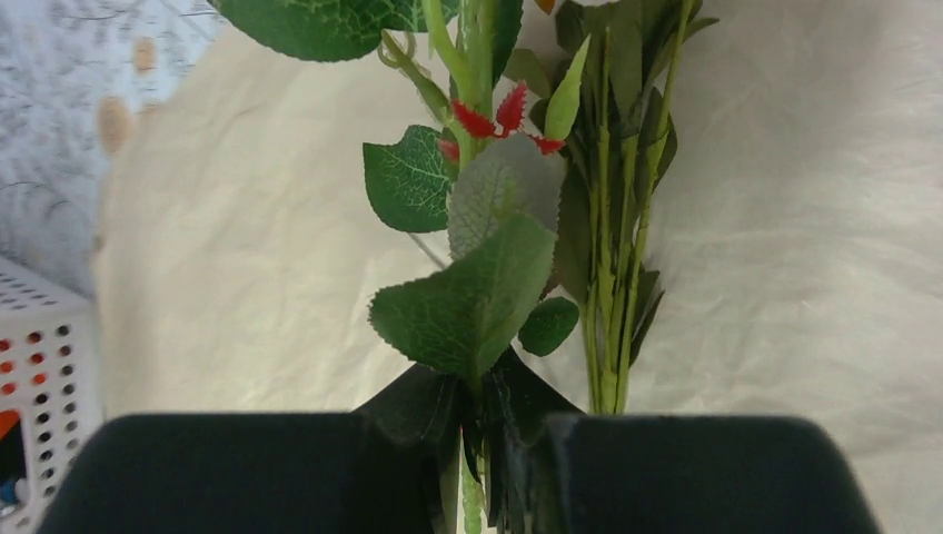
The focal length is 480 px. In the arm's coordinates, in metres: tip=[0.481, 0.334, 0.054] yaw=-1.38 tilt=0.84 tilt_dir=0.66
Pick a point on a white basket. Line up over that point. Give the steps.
White basket: pixel (47, 317)
Going straight down, the gripper lands at: (525, 304)
Offset right in the picture ≈ -0.317 m
Offset up in the picture ≈ -0.032 m
Picture right, in the arm's axes = (cos(yaw), sin(yaw)) = (cos(-1.38), sin(-1.38)) = (0.190, -0.982)
Picture up, in the arm's axes = (-sin(yaw), cos(yaw)) = (0.982, 0.190)
Move = offset right * picture right + offset up * picture up = -0.317 * (0.190, -0.982) + (-0.032) * (0.982, 0.190) = (-0.092, 0.305) m
Target = tip + move = (0.481, 0.334) + (-0.092, 0.305) = (0.389, 0.639) m
Length of the move = sqrt((-0.092)^2 + 0.305^2) = 0.319 m
Lined up before moving (within 0.02 m)? 0.319 >= 0.02, so no
